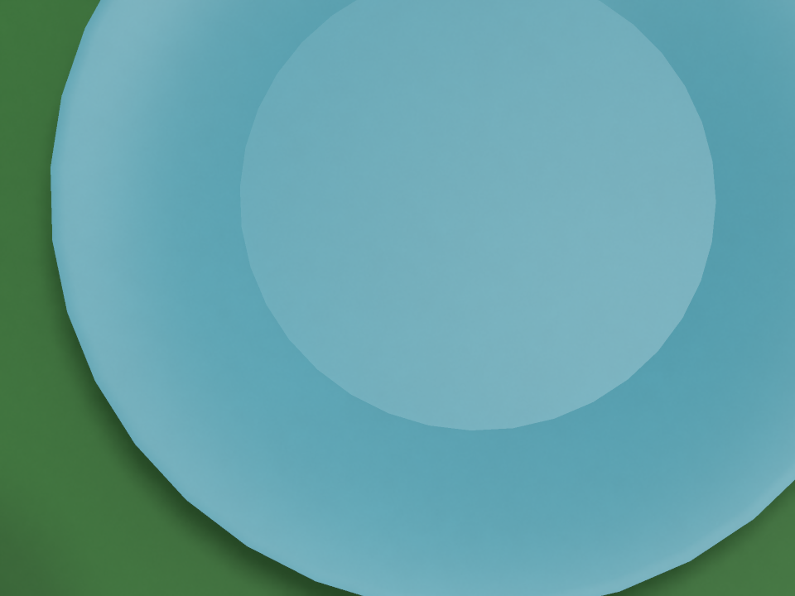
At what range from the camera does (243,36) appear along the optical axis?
1.679 feet

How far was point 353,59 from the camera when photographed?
1.690 feet

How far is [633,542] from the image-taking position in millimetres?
483

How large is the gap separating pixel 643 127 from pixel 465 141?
40 millimetres

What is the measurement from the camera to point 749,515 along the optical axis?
18.98 inches

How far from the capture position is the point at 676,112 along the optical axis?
1.680ft

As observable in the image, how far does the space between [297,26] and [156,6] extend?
32 mm

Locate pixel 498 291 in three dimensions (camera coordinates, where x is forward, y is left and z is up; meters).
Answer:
(0.505, -0.022, 0.001)

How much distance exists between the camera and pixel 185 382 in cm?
49.2

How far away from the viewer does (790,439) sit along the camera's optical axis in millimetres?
486

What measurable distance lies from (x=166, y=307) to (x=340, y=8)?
0.260ft

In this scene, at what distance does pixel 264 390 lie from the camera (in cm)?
49.6

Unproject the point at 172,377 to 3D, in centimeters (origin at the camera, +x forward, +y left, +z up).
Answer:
(49.2, 4.8, -1.7)

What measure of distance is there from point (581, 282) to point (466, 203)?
3.1cm

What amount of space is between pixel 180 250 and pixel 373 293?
0.043 meters

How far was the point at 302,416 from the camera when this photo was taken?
495 mm

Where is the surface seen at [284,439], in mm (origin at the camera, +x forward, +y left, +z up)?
(492, 24, -30)

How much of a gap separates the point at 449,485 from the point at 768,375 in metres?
0.072
